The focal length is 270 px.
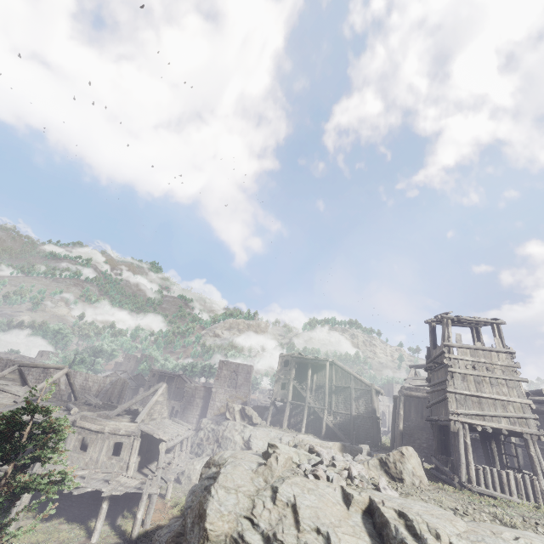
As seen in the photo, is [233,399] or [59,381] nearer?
[59,381]

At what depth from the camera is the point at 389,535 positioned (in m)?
7.20

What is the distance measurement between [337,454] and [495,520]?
19.5ft

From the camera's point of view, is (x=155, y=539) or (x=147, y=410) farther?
(x=147, y=410)

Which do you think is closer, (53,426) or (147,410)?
(53,426)

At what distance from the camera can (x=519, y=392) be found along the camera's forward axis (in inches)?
535

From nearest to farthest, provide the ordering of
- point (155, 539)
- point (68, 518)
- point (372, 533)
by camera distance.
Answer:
point (372, 533)
point (155, 539)
point (68, 518)

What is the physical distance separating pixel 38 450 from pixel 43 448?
0.16 meters

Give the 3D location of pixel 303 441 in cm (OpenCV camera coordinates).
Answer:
(182, 994, 1594)

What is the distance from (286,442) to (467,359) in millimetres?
20458

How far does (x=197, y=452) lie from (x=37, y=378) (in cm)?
2335

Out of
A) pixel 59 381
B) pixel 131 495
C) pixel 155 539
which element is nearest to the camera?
pixel 155 539

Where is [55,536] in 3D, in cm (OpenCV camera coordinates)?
(-1217, 1490, 1530)

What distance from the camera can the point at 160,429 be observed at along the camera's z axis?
2200 centimetres

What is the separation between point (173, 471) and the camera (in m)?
22.4

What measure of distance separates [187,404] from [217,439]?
61.2 ft

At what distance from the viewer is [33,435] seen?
11820 millimetres

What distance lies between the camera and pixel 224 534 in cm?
780

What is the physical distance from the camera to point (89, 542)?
15523mm

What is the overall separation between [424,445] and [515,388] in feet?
36.5

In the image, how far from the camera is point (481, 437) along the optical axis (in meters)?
15.6

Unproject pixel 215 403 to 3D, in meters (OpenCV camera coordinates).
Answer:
(-9.25, 21.49, 44.50)

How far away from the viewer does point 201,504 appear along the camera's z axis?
8.70 m
